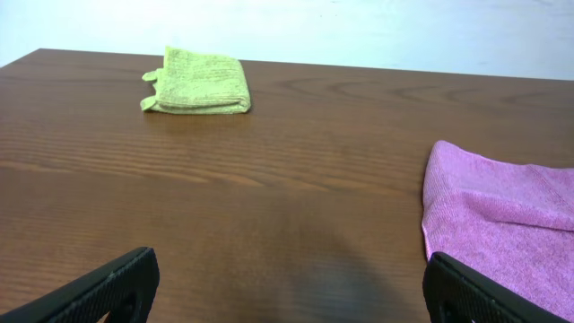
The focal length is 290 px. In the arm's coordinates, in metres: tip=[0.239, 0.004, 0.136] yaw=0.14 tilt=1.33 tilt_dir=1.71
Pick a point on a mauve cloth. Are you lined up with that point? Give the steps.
Mauve cloth: pixel (499, 218)
Going straight down, the gripper lands: below the picture
Offset right in the picture ≈ 0.226 m
Offset up in the picture ≈ 0.145 m
Picture right, in the arm's axes = (cos(yaw), sin(yaw)) = (cos(0.14), sin(0.14)) = (0.990, 0.140)
Picture up, in the arm's axes = (-sin(yaw), cos(yaw)) = (-0.140, 0.990)
Move = offset right * picture right + offset up * picture up = 0.226 * (0.990, 0.140) + 0.145 * (-0.140, 0.990) = (0.203, 0.175) m
Goal = tip + move = (0.239, 0.004) + (0.203, 0.175) = (0.442, 0.179) m
Distance to move = sqrt(0.203^2 + 0.175^2) = 0.268 m
Lined up (within 0.02 m)? 0.268 >= 0.02, so no
